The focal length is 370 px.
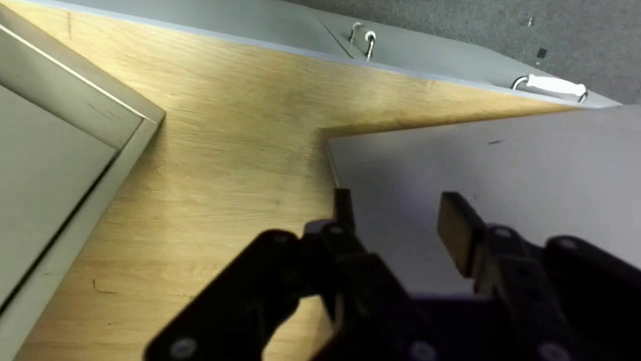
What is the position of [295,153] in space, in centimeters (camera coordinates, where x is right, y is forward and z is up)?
(-3.5, 47.3, 3.7)

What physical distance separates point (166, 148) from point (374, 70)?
26.8 centimetres

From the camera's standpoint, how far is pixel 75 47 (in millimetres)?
376

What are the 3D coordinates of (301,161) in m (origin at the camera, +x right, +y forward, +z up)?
(-0.027, 0.479, 0.027)

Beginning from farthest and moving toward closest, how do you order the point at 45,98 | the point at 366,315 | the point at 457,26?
1. the point at 457,26
2. the point at 45,98
3. the point at 366,315

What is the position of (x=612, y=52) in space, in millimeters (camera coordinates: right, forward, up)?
(1124, 1426, 503)

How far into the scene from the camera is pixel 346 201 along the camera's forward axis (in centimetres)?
15.2

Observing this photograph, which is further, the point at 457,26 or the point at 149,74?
the point at 457,26

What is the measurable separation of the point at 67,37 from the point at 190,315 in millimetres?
406

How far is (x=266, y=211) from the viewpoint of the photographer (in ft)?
1.679

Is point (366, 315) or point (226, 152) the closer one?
point (366, 315)

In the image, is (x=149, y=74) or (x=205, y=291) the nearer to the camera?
(x=205, y=291)

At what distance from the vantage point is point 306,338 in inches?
25.87

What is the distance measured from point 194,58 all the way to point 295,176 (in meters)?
0.186

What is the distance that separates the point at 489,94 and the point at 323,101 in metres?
0.213

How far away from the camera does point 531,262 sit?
4.36 inches

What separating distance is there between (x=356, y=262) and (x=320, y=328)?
59.5 cm

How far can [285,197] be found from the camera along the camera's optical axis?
505 mm

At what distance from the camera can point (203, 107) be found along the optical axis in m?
0.428

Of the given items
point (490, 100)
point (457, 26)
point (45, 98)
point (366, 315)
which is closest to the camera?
point (366, 315)

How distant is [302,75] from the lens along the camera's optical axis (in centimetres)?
42.4

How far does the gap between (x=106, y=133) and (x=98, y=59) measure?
0.083 m

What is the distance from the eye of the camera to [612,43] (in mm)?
1409
